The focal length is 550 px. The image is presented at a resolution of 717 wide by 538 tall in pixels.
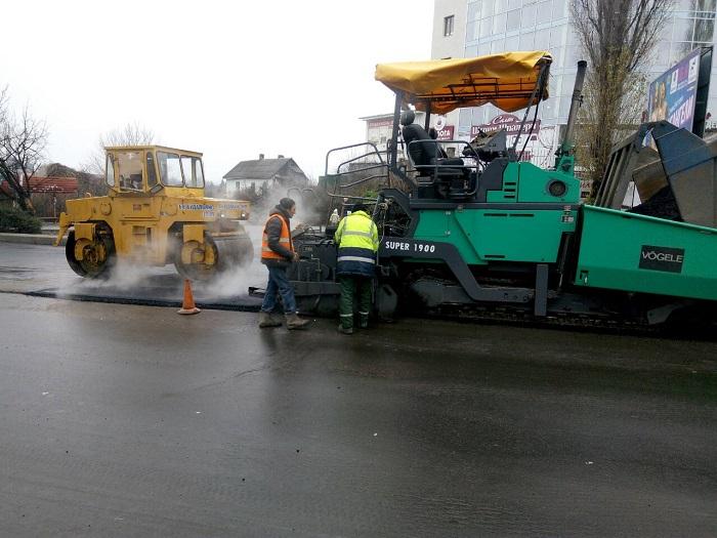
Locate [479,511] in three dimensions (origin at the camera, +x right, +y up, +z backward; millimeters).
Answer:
(617, -1234, -2816)

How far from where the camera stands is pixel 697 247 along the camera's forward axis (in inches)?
226

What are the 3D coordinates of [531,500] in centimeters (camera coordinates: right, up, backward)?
(91, -122, -293)

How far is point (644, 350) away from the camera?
5.83 m

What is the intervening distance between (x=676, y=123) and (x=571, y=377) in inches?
331

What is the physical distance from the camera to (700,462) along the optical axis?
3.37 metres

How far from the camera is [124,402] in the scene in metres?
4.23

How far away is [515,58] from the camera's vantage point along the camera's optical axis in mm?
5953

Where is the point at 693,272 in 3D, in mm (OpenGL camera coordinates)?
(3495, -32, -5773)

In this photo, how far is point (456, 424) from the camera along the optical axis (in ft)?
12.8

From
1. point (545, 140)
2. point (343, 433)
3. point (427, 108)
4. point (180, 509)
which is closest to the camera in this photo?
point (180, 509)

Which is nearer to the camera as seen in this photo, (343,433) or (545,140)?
(343,433)

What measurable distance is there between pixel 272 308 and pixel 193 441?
3.35 meters

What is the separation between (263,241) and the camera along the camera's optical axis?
684 centimetres

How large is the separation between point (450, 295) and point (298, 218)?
3408 millimetres

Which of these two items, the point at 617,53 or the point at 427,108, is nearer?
the point at 427,108

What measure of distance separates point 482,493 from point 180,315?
539cm

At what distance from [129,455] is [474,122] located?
28.3 metres

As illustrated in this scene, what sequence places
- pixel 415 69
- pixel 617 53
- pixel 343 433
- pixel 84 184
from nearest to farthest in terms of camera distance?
pixel 343 433, pixel 415 69, pixel 617 53, pixel 84 184

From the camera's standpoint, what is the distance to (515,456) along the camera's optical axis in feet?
11.3

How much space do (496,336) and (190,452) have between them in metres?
3.93

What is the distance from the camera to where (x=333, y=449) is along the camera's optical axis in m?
3.48

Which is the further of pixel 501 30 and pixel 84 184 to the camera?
pixel 84 184
